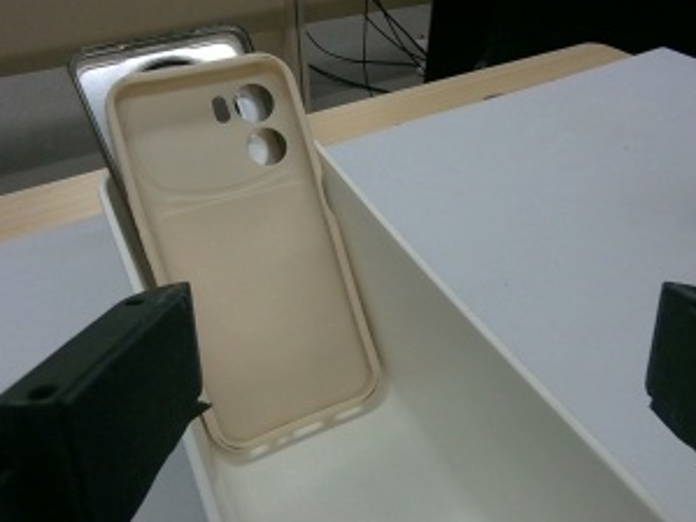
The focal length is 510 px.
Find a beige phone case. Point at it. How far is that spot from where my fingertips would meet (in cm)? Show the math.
Where the fingertips would meet: at (426, 301), depth ≈ 11.4 cm
Beige phone case: at (245, 252), depth ≈ 23.1 cm
Ahead = object depth - fingertip depth = 23.1 - 11.4 = 11.7 cm
Right of the fingertips ≈ -7.3 cm
Down from the fingertips ≈ -1.4 cm
Straight-line distance = √(ahead² + right² + down²) = √(11.7² + (-7.3)² + (-1.4)²) = 13.9 cm
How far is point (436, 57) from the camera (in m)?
1.58
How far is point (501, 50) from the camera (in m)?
1.48
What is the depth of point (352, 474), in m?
0.22
